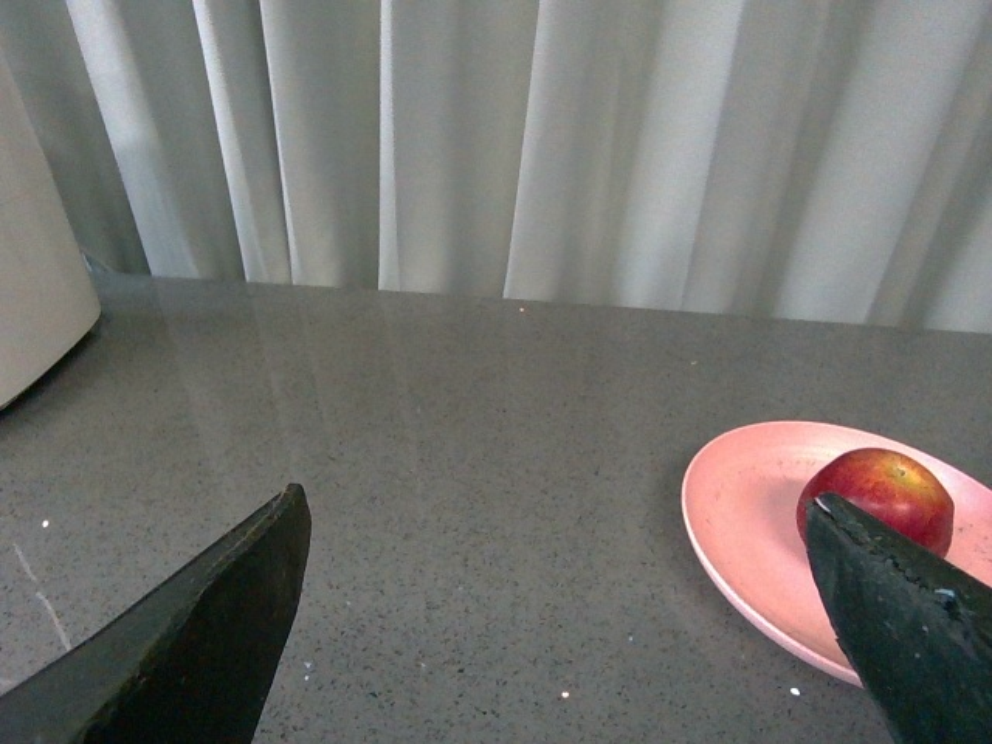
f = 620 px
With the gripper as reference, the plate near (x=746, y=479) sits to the right.
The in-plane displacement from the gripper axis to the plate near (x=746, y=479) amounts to 7.1 inches to the right and 8.9 inches down.
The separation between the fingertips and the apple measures 13.5 inches.
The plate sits 18.3 inches from the camera.
